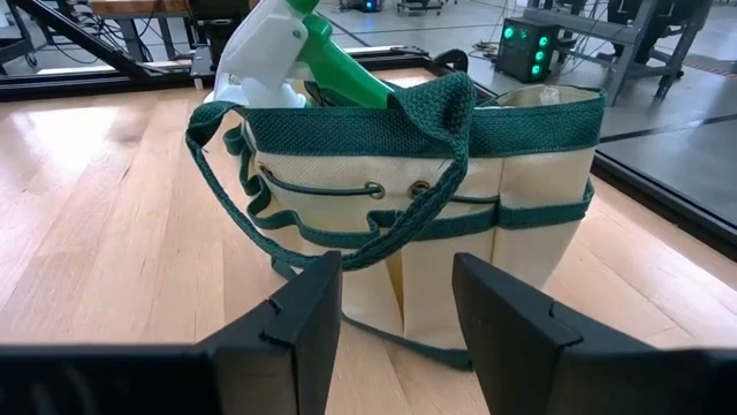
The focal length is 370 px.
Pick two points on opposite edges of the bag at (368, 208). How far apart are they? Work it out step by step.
Real size ≈ 16.8 cm
Endpoints: (212, 189), (572, 234)
Size in the image = √((572 − 212)² + (234 − 189)²) = 363 px
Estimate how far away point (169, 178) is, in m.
0.391
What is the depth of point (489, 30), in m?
4.187
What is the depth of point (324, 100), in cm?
17.0
